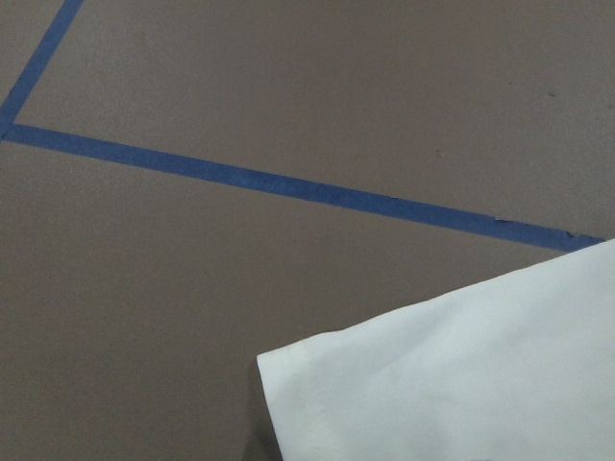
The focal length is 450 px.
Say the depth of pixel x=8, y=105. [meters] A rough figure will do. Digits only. 0.22
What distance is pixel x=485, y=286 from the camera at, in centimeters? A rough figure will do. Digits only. 18
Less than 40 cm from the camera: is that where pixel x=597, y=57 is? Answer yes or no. yes
